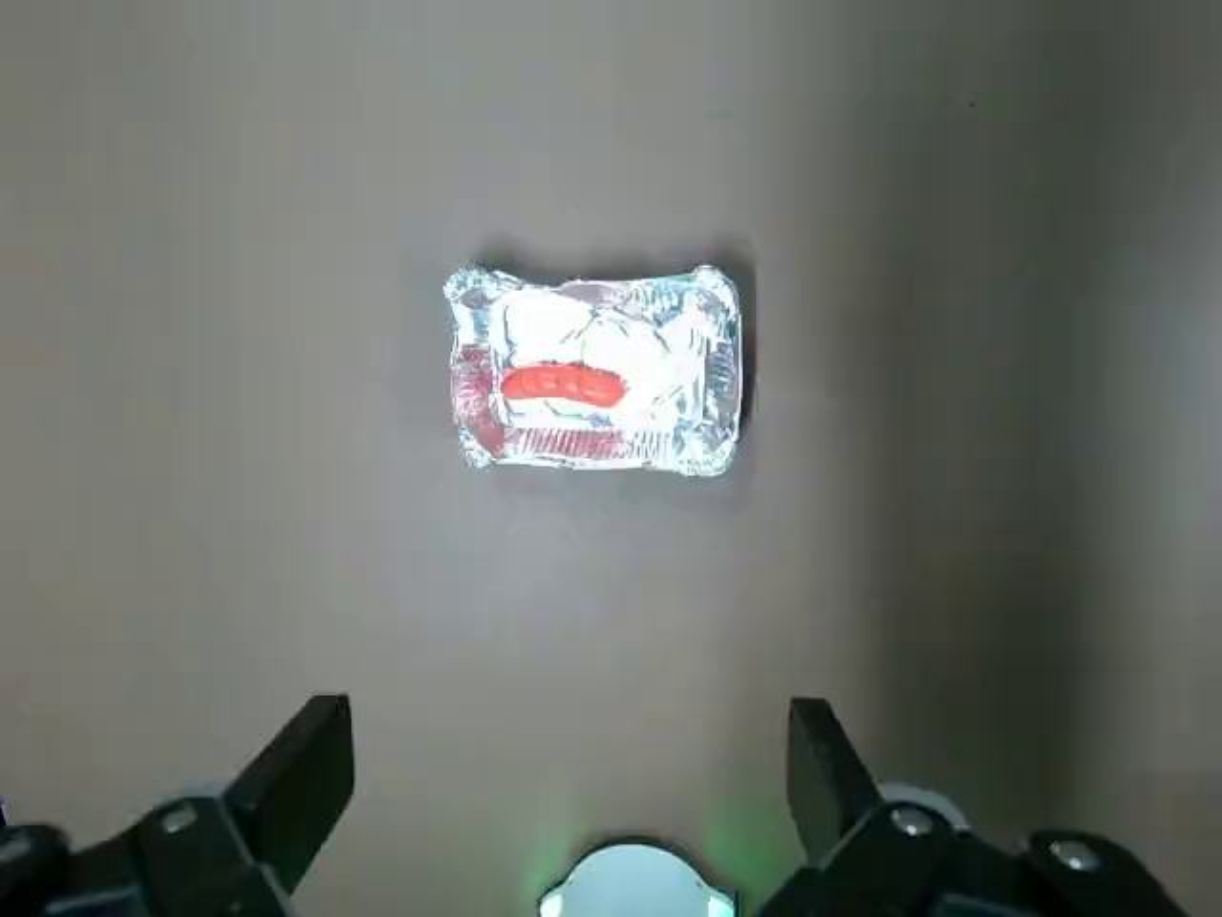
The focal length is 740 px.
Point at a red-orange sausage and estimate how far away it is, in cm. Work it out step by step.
Location: (554, 381)
Opposite edges: (504, 377), (625, 390)
Size in the image = sqrt((625 - 504)^2 + (390 - 377)^2) = 122 px
Real size: about 10.0 cm
Distance = focal length * real size / size in the image = 740 * 10.0 / 122 = 60.7 cm
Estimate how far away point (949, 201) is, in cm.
55.8
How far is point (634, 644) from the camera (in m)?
0.666
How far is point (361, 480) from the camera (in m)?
0.654
